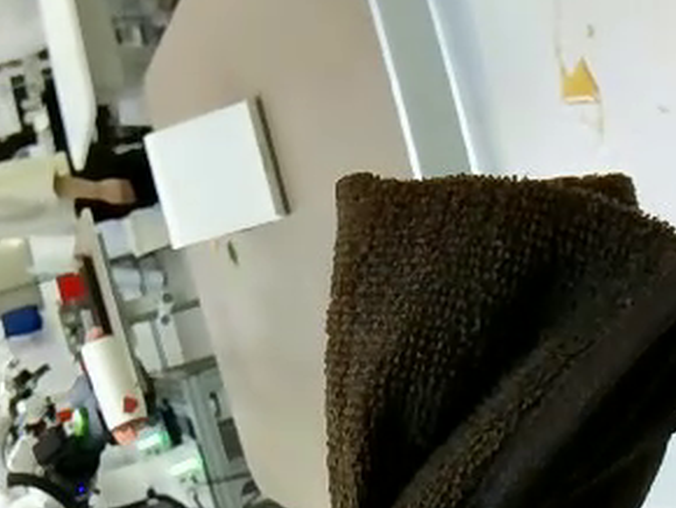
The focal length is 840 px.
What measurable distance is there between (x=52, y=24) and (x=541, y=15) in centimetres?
191.2

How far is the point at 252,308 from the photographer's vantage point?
3.024 feet

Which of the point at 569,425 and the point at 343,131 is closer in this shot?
the point at 569,425

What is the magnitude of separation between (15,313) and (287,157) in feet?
16.795

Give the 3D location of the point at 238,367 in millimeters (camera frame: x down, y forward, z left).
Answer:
(140, 1057, 125)

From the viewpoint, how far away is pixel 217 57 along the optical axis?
812mm

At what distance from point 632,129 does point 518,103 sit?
78 millimetres

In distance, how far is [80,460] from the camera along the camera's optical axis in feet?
3.665

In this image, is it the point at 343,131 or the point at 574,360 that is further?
the point at 343,131

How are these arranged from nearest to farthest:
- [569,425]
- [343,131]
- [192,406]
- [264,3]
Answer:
[569,425] < [343,131] < [264,3] < [192,406]

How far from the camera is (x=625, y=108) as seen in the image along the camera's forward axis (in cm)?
32.1

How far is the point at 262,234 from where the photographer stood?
81.6 cm

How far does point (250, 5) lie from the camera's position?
69.4 centimetres

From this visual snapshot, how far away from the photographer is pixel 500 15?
0.383 m

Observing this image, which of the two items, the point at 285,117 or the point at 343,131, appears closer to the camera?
the point at 343,131

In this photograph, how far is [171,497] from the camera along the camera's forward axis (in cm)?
242.6

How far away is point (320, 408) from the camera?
78.6cm

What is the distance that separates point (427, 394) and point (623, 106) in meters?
0.237

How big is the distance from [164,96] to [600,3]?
2.733 ft

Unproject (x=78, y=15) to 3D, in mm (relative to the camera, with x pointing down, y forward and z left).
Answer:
(-546, 1813, 581)

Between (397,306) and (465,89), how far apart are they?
0.317 metres

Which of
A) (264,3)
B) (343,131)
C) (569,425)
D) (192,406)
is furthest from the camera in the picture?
(192,406)

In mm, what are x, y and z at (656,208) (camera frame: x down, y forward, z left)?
(-20, 318, -124)
